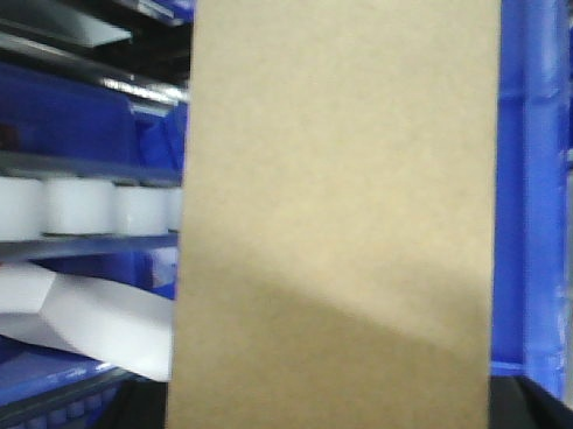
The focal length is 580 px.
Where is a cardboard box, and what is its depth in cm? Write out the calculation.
Location: (335, 293)
Edges: (180, 274), (491, 285)
Size in pixels = √((491 − 180)² + (285 − 274)²) = 311 px
Real size ≈ 5.0 cm
Distance from the camera = focal length × real size / size in pixels = 580 × 5.0 / 311 = 9.3 cm
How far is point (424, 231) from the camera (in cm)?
9.2
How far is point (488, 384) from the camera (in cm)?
9.1
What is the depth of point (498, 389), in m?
0.103
